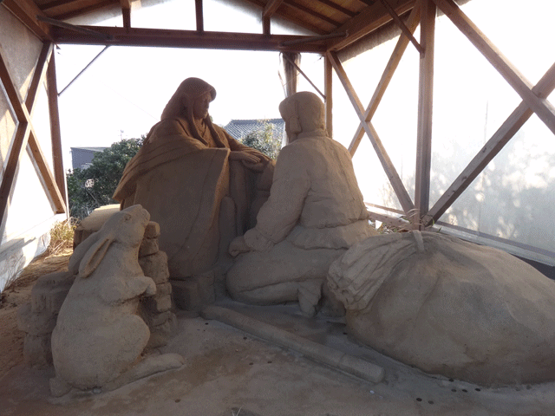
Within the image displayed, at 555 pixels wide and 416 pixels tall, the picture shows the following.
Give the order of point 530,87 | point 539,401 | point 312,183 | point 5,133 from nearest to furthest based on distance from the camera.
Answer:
point 539,401 < point 312,183 < point 530,87 < point 5,133

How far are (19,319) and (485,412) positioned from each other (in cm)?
266

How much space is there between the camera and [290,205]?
301 cm

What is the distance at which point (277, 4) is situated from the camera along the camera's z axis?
635 cm

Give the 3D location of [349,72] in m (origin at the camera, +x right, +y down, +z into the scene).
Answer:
(1.37, -2.61, 7.50)

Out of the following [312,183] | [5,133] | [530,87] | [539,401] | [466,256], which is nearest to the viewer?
[539,401]

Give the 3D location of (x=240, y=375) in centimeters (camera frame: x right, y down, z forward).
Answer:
(-21, 97, 226)

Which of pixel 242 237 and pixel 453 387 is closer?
pixel 453 387

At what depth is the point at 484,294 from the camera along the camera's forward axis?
2.08 m

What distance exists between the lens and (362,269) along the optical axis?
7.77 ft

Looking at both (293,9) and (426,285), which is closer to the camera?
(426,285)

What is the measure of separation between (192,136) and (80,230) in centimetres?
130

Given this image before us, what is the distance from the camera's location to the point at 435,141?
5605mm

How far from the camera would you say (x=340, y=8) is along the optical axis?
648cm

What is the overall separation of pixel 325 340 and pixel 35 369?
1.82 metres

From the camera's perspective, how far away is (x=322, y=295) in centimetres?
300

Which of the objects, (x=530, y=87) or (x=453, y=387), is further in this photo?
(x=530, y=87)

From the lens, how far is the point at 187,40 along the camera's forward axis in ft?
21.5

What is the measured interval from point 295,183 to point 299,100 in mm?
721

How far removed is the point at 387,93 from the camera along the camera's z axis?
258 inches

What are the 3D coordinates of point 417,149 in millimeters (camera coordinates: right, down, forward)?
(2026, -847, 5652)

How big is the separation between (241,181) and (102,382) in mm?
1937

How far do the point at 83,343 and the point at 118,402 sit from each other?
357 mm
